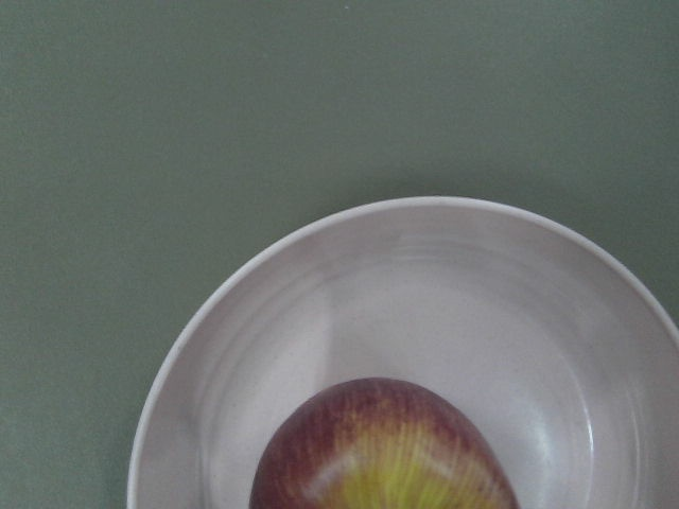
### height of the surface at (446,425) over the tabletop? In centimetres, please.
~6.1 cm

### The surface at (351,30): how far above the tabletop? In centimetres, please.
~0.0 cm

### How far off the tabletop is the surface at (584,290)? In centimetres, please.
~1.8 cm

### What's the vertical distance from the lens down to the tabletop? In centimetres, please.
~18.9 cm

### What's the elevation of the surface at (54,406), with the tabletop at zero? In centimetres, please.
~0.0 cm

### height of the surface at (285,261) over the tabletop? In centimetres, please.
~2.3 cm

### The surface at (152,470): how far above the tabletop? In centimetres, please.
~2.3 cm

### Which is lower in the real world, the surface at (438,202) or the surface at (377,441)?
the surface at (438,202)

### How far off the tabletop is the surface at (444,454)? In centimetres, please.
~6.9 cm

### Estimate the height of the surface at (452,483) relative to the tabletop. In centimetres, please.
~7.3 cm

